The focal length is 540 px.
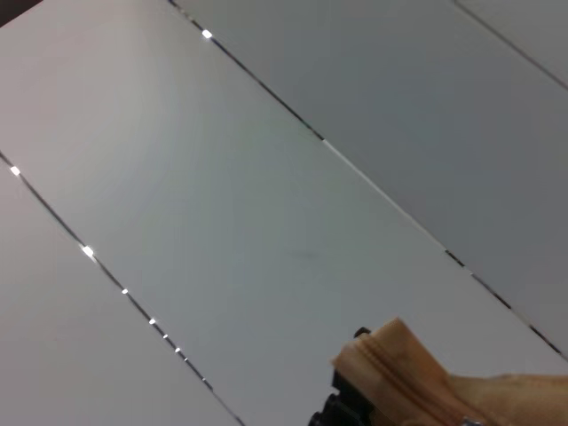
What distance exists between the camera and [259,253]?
850 millimetres

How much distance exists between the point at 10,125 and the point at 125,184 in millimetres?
213

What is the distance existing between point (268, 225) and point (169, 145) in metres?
0.215

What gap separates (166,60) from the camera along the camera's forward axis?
94.1 centimetres

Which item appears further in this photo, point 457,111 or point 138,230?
point 138,230

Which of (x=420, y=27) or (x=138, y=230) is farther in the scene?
(x=138, y=230)

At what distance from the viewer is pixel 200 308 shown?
0.818 metres

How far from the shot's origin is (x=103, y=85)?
0.917 metres

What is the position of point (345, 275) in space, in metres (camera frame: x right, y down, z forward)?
(0.088, 0.097, 0.850)

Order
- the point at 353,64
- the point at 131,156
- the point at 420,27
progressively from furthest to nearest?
the point at 131,156 → the point at 353,64 → the point at 420,27

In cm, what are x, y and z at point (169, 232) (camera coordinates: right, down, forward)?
(-19.0, 3.0, 84.9)

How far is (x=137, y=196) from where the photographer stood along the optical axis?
86.4cm

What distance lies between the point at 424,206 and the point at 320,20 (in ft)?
1.055

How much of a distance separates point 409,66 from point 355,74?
0.095 meters

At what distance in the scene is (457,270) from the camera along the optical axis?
0.866 metres

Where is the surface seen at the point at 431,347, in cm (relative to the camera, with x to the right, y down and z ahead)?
(21.7, 20.4, 82.7)

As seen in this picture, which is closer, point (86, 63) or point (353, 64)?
point (353, 64)

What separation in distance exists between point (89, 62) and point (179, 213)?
0.315 metres

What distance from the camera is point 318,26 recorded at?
0.775 meters

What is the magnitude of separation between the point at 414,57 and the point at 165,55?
45.6 cm

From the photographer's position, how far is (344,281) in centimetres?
84.7

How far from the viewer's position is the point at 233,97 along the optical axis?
0.930 m

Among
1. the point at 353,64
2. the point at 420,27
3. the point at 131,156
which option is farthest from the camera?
the point at 131,156
